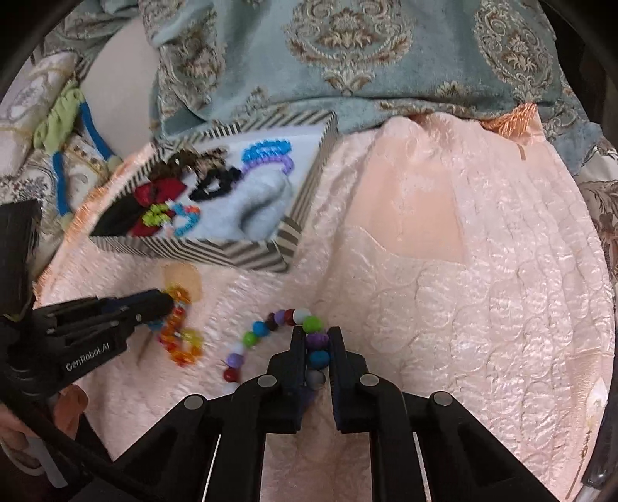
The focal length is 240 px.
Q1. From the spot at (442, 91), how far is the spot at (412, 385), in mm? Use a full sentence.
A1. The real-world distance between the spot at (442, 91) and the spot at (412, 385) is approximately 391 millimeters.

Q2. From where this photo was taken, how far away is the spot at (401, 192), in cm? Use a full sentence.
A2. The spot at (401, 192) lies at roughly 19.3 centimeters from the camera.

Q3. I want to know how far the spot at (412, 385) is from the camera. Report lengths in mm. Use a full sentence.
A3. The distance between the lens and the spot at (412, 385) is 111 millimeters.

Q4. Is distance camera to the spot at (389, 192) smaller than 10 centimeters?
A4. no

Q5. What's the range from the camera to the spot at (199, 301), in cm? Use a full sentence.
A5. In camera coordinates, the spot at (199, 301) has a depth of 17.4 centimeters.

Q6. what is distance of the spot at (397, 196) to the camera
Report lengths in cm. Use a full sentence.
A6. In this image, the depth of the spot at (397, 196) is roughly 18.9 centimeters.

